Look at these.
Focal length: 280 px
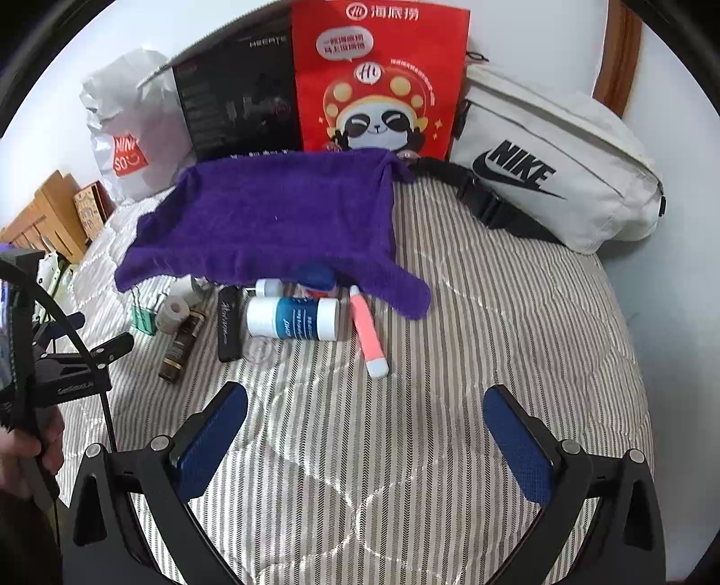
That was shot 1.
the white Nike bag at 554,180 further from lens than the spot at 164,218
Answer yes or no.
No.

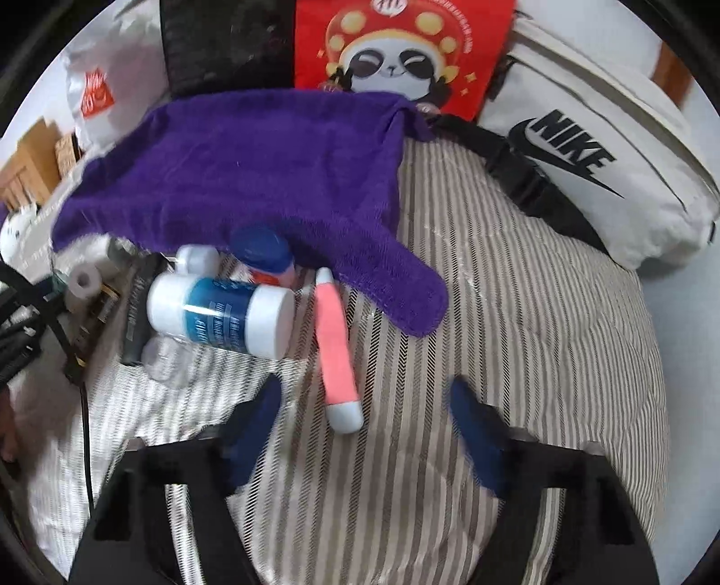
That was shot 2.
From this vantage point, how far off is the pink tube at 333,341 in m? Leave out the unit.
0.134

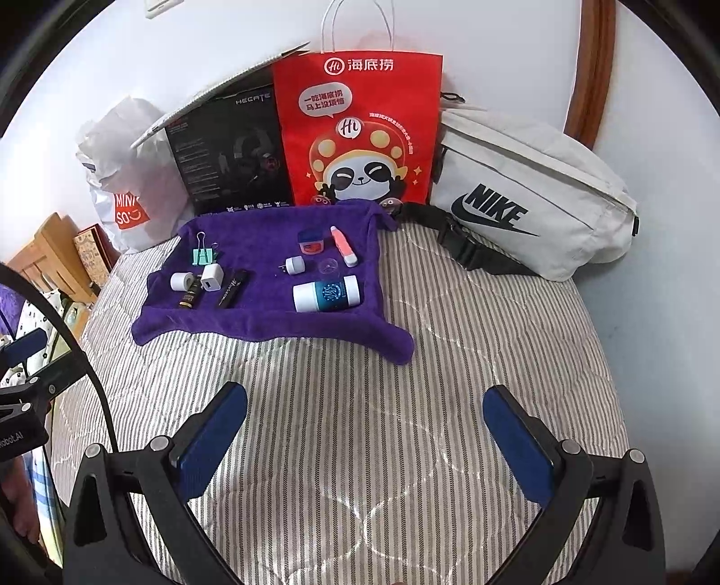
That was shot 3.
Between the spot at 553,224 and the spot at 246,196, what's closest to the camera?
spot at 553,224

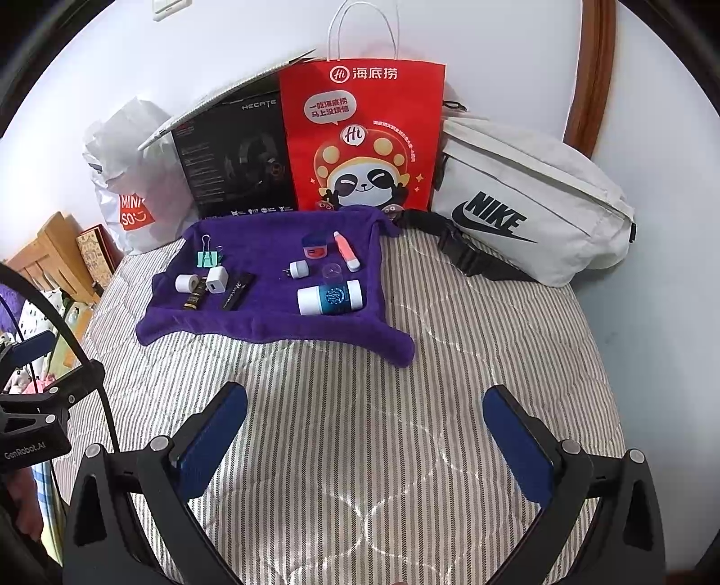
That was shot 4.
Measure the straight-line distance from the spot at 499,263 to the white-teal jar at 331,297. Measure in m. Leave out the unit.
0.245

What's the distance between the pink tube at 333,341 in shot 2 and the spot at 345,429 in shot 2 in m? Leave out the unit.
0.043

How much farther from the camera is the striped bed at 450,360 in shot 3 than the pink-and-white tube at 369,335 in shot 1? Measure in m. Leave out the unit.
0.068

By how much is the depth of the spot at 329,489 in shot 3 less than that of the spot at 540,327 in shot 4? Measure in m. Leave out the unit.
0.114

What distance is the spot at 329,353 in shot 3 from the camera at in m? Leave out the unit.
0.304

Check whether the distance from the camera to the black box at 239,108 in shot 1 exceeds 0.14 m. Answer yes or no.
Yes.

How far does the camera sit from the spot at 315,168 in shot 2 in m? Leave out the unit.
0.208

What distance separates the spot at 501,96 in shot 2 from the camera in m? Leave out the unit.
0.222

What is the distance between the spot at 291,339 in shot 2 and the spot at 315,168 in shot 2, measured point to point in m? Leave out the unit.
0.147

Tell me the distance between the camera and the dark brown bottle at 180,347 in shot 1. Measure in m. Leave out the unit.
0.220

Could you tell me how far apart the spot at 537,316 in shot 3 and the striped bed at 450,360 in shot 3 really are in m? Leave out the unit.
0.152

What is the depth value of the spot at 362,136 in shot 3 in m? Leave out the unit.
0.346

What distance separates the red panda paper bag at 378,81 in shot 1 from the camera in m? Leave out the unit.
0.282

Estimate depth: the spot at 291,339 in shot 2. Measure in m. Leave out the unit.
0.144

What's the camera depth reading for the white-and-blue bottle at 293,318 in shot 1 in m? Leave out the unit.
0.214

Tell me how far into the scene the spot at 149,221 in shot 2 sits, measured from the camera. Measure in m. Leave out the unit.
0.140

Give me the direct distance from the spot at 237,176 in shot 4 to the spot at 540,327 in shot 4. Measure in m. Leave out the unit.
0.537

